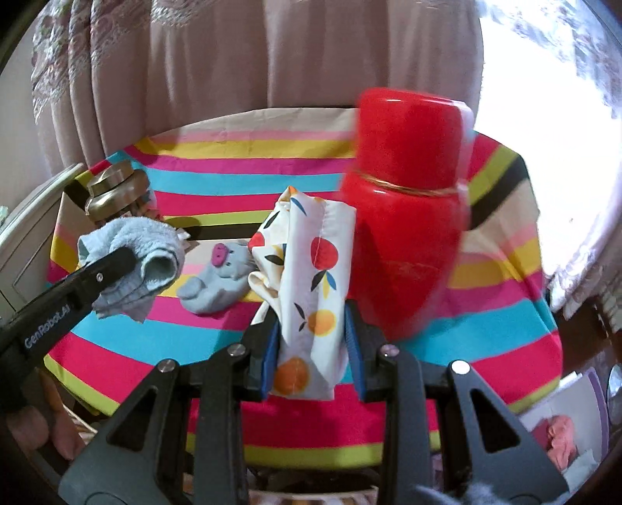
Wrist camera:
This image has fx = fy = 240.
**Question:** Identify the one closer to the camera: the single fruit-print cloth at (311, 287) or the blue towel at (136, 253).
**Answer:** The single fruit-print cloth.

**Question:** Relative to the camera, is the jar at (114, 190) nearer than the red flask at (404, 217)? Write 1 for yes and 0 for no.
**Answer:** 0

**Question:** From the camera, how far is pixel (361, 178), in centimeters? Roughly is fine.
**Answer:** About 17 centimeters.

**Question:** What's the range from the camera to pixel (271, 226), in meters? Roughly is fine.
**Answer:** About 0.13 meters.

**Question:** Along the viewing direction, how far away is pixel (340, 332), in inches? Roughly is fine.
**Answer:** About 4 inches.

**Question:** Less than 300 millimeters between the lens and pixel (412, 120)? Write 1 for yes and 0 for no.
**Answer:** 1

